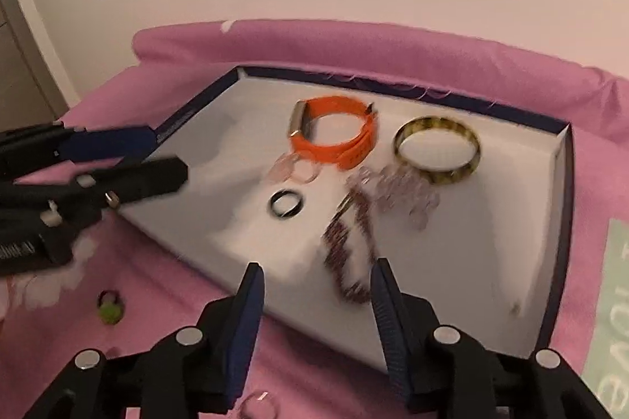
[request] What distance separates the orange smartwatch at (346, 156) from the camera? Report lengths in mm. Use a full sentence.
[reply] In camera coordinates, the orange smartwatch at (346, 156) has a depth of 223 millimeters.
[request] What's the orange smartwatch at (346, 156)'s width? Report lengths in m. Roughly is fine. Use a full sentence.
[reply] Side to side, the width of the orange smartwatch at (346, 156) is about 0.06 meters.
